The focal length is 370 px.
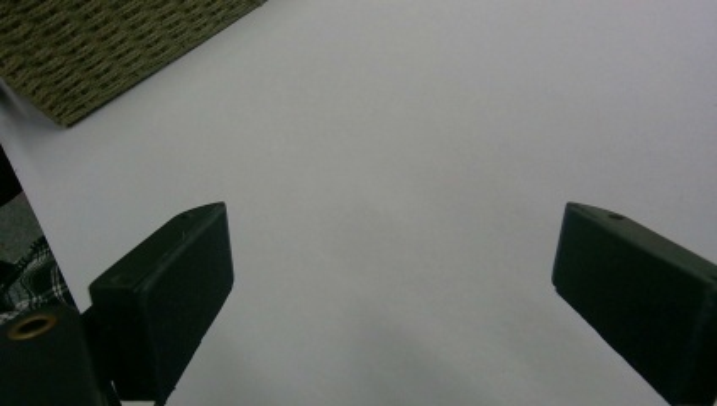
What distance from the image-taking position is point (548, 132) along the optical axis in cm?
24.9

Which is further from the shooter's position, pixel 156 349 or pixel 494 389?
pixel 494 389

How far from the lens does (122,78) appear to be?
1.169 ft

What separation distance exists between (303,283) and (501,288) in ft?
0.37

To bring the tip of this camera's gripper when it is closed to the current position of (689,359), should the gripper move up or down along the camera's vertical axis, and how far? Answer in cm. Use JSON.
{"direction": "down", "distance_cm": 2.0}

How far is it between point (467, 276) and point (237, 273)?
142 millimetres

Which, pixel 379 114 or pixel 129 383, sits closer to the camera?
pixel 129 383

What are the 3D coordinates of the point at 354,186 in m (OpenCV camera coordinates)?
(-0.002, -0.011, 0.255)

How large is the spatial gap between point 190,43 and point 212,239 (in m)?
0.38

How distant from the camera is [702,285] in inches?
2.37

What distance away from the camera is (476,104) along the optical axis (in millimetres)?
276

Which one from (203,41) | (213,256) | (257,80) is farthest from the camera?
(203,41)

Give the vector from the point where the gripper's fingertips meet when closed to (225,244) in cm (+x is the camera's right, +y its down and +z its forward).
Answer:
(-4.1, 0.4, -2.3)

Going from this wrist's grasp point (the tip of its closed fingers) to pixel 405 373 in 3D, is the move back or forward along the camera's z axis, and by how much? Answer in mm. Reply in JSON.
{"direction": "forward", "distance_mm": 74}

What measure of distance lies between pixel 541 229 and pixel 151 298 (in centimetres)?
20.8

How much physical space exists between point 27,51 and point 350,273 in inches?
13.05

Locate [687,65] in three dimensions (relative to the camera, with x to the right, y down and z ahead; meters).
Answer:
(0.233, -0.097, 0.259)

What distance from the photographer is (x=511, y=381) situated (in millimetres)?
175

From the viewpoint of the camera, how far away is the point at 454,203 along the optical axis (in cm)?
23.3

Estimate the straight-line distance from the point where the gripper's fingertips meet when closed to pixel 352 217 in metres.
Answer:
0.13

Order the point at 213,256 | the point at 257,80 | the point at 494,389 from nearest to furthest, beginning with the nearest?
the point at 213,256 → the point at 494,389 → the point at 257,80

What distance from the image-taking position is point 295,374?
195 mm

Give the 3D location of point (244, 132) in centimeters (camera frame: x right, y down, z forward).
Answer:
(-9.4, -5.8, 30.5)

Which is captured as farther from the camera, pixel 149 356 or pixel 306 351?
pixel 306 351

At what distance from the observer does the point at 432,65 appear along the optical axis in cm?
30.9

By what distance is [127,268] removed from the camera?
6.4 cm

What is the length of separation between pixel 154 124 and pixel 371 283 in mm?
254
